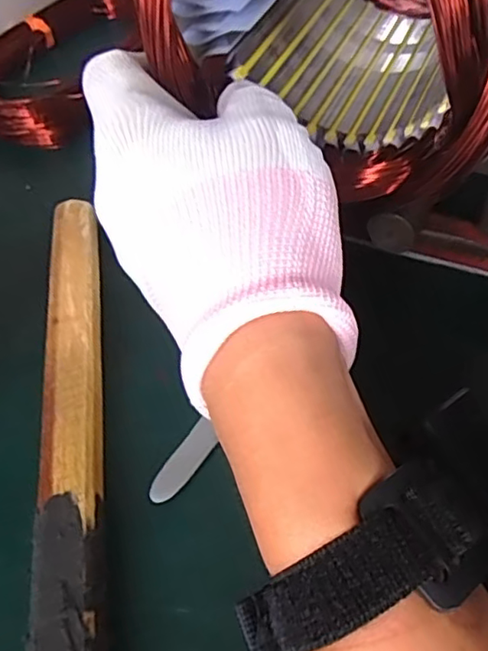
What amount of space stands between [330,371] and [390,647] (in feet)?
0.233

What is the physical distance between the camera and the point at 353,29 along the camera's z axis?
0.940 feet

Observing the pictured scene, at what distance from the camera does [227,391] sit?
0.542 ft

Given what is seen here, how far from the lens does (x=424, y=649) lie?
129mm

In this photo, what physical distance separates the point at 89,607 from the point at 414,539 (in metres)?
0.122

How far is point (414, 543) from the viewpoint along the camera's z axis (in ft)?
0.449

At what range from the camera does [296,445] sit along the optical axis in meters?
0.148

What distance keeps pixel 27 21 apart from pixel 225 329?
390 millimetres

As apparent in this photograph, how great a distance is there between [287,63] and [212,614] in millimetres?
228

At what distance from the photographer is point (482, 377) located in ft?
0.901

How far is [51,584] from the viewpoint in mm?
208

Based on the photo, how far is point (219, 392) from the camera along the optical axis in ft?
0.553

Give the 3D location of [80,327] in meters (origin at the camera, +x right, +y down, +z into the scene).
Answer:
(-0.069, 0.002, 0.279)

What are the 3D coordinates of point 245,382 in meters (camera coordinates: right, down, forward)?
(0.003, 0.016, 0.160)

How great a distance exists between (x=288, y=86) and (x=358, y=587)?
207mm

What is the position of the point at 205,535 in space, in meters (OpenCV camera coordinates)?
(-0.012, 0.082, 0.225)

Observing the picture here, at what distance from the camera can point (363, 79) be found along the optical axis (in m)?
0.267
